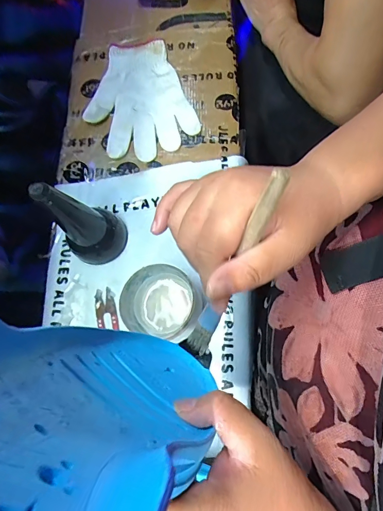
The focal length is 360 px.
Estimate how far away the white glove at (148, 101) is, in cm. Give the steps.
Endpoints: (108, 51), (156, 155)
True span ≈ 16.6 cm
Span in pixels = √((156 − 108)² + (155 − 51)²) = 115 px
Distance = focal length × true span / span in pixels = 360 × 16.6 / 115 = 52.0 cm
